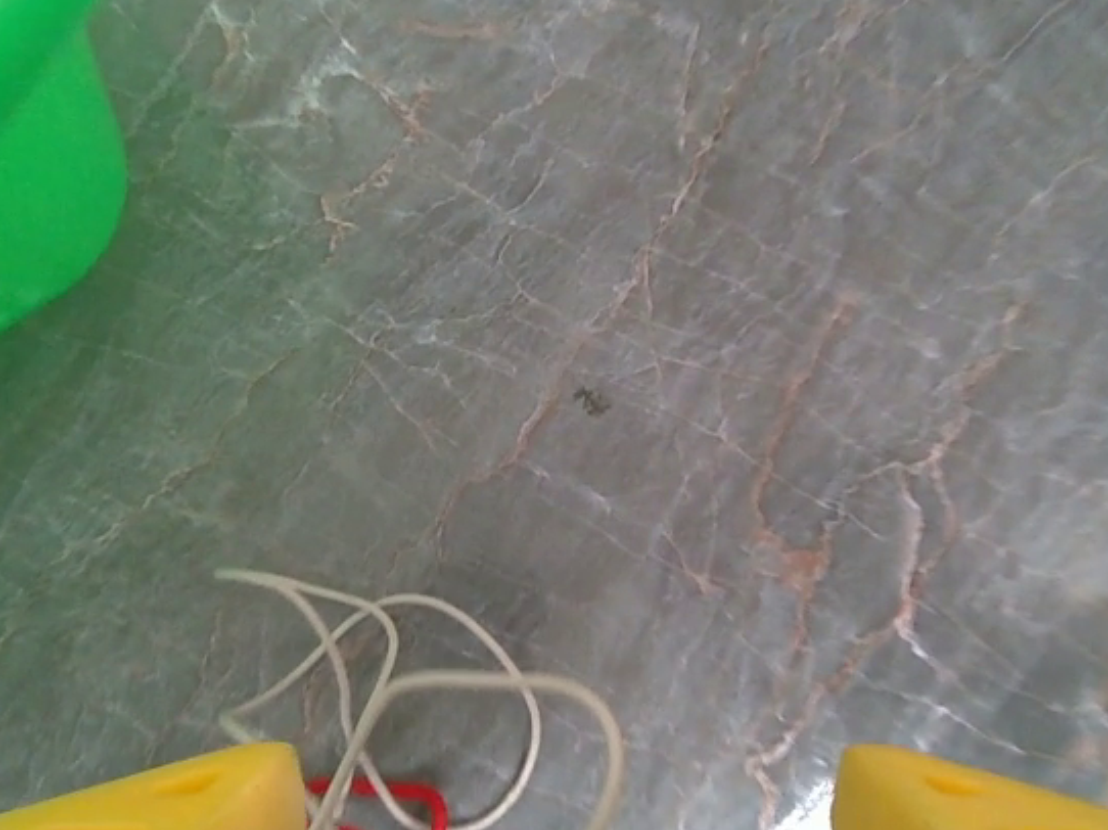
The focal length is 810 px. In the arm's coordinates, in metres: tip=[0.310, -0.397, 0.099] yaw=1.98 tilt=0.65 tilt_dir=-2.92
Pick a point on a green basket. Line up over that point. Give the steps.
Green basket: pixel (19, 160)
Spot straight below the gripper: (518, 715)
Gap right in the image ≈ -0.082 m
Gap up in the image ≈ 0.091 m
Image right, in the arm's axes = (cos(yaw), sin(yaw)) = (cos(1.98), sin(1.98)) = (-0.398, 0.917)
Image up, in the arm's axes = (-sin(yaw), cos(yaw)) = (-0.917, -0.398)
Move = gap right × image right + gap up × image up = -0.082 × (-0.398, 0.917) + 0.091 × (-0.917, -0.398) = (-0.051, -0.111) m
Target = tip + move = (0.310, -0.397) + (-0.051, -0.111) = (0.259, -0.508) m
Distance to move = √((-0.051)² + (-0.111)²) = 0.122 m
Lined up before moving (within 0.02 m)? 0.122 ≥ 0.02, so no
